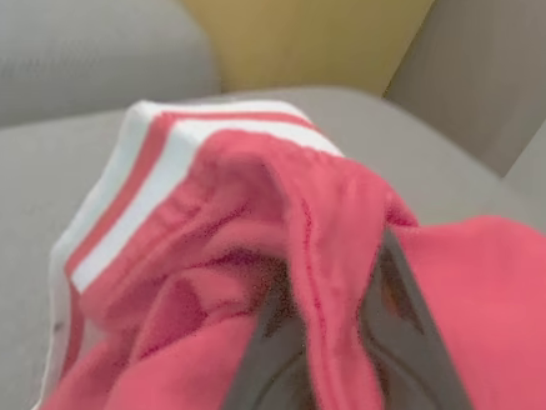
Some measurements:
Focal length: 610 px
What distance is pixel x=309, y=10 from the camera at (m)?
0.697 meters, roughly.

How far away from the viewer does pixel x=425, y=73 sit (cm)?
Estimated at 87.6 centimeters.

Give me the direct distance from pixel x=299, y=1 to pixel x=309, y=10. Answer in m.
Approximately 0.020 meters.

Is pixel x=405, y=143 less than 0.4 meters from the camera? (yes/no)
No.

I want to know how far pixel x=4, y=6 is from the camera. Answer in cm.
57.6 centimeters or so.

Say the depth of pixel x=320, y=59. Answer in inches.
Somewhere near 30.1 inches.

